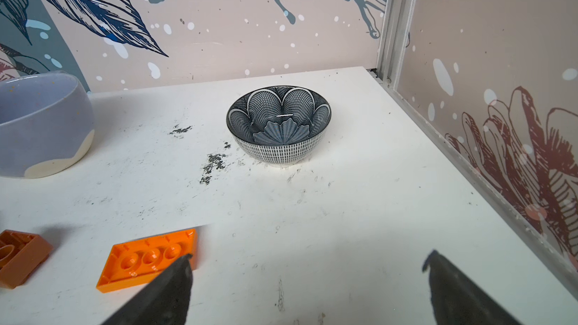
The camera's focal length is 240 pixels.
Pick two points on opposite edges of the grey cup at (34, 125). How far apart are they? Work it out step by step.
Physical span ≈ 12.1 cm
Opposite edges: (34, 75), (34, 178)
Span in the image = 178 − 75 = 103 px
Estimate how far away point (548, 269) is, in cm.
19.7
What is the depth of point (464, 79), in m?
0.334
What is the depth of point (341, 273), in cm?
19.4
